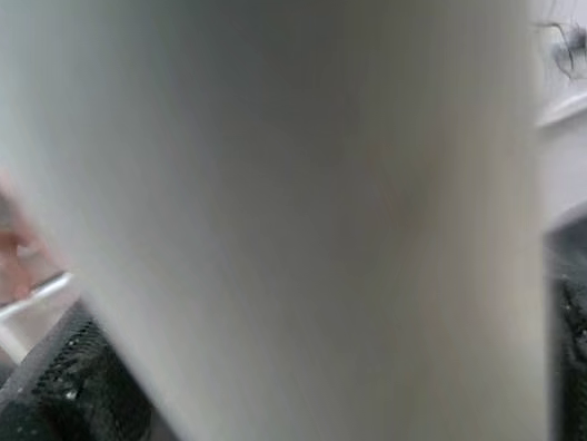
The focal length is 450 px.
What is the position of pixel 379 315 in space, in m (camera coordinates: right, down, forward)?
(0.012, 0.013, 0.064)

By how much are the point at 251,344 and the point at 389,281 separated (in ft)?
0.069

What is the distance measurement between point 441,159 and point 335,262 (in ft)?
0.071

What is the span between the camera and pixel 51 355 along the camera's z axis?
0.061m

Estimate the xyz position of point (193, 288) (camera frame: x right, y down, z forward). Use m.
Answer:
(-0.013, 0.009, 0.062)

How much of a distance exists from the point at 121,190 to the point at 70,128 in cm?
1.3

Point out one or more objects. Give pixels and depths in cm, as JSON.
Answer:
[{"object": "leg", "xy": [270, 189], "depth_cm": 5.9}]

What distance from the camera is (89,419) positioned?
2.42 inches

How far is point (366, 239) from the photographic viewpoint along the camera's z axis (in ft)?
0.204

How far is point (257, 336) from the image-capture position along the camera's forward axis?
6.3 cm

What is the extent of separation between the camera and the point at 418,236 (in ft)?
0.211

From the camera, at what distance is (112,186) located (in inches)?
2.46

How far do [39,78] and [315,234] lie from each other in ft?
0.157

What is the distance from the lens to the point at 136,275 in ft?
0.208

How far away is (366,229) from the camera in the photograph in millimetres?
62
